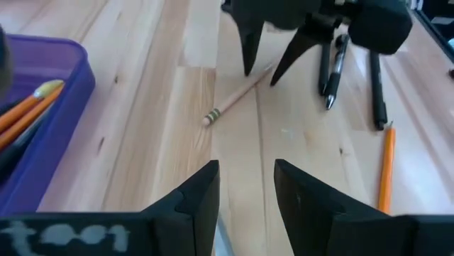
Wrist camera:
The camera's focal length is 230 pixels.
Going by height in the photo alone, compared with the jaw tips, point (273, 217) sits lower.
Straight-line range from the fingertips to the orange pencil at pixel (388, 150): 17.7 centimeters.
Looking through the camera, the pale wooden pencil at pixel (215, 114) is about 22.2 centimeters away.
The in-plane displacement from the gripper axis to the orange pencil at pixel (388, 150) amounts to 14.1 centimeters right and 3.6 centimeters down.
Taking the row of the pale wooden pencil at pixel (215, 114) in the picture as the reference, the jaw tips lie below it.
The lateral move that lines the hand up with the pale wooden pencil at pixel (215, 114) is 2.3 centimeters left.
